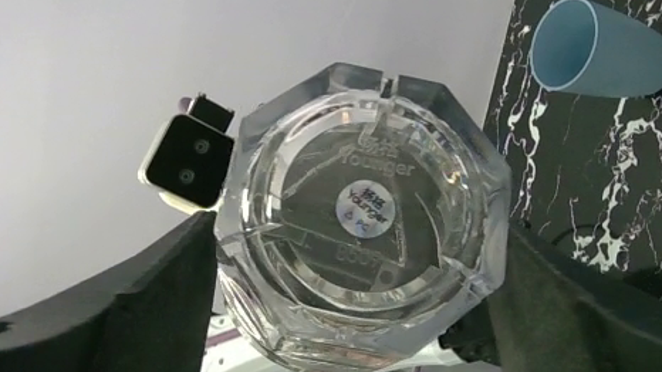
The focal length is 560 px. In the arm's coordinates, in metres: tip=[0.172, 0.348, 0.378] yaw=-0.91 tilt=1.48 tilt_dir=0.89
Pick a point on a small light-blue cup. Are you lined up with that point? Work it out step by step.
Small light-blue cup: at (625, 53)
Going straight down, the gripper lands: right of the picture
Gap right in the picture ~ -0.123 m
Gap up in the picture ~ 0.217 m
Picture right, in the arm's axes = (cos(yaw), sin(yaw)) = (cos(-0.91), sin(-0.91)) = (0.614, -0.790)
Picture up, in the arm's axes = (-sin(yaw), cos(yaw)) = (0.790, 0.614)
Move = gap right * picture right + gap up * picture up = -0.123 * (0.614, -0.790) + 0.217 * (0.790, 0.614) = (0.096, 0.230) m
New position = tip + move = (0.172, 0.348) + (0.096, 0.230) = (0.268, 0.578) m
Length of the move = sqrt(0.096**2 + 0.230**2) = 0.249 m
Lined up (within 0.02 m)? 0.249 >= 0.02, so no
